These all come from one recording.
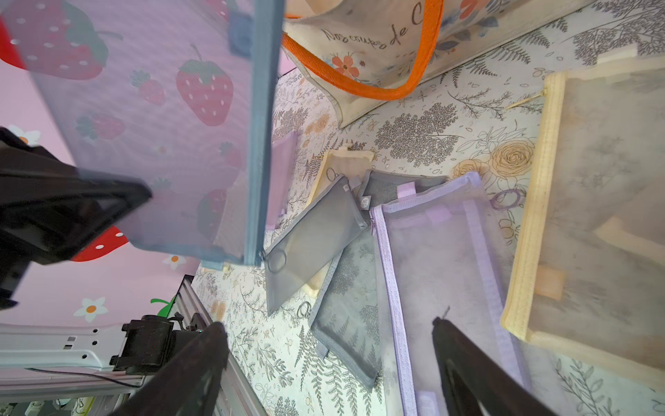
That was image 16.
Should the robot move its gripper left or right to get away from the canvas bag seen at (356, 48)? left
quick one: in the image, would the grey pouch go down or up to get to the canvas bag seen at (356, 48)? up
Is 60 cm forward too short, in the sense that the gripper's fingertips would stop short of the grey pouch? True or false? False.
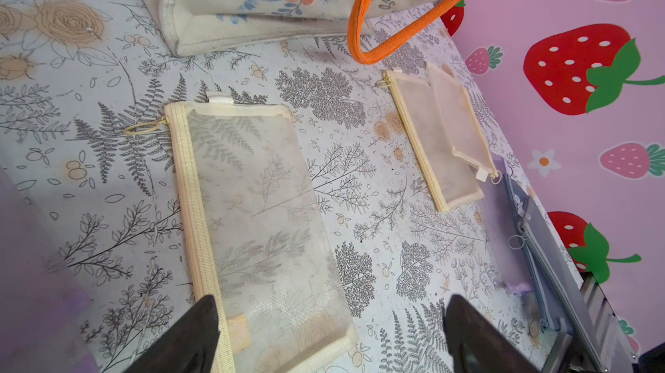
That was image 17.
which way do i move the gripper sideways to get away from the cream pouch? right
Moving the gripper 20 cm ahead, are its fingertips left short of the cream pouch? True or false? False.
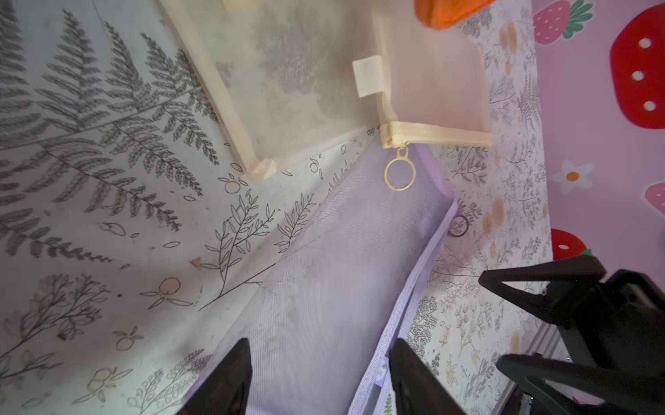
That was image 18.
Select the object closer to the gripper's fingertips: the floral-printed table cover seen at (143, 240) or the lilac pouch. lilac pouch
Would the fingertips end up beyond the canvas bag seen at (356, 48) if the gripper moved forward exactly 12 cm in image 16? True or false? False.
